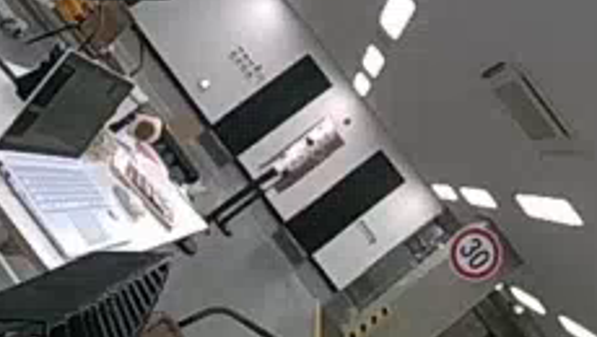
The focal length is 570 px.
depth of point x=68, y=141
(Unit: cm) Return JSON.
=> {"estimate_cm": 131.6}
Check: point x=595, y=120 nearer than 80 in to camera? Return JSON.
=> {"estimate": false}
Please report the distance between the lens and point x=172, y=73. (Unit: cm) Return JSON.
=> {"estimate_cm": 975.9}
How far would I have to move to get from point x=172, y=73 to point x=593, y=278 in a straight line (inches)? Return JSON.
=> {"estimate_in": 282.5}
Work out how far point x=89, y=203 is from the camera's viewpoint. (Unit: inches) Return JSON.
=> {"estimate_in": 52.1}
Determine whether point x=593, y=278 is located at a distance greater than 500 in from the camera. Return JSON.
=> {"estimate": false}
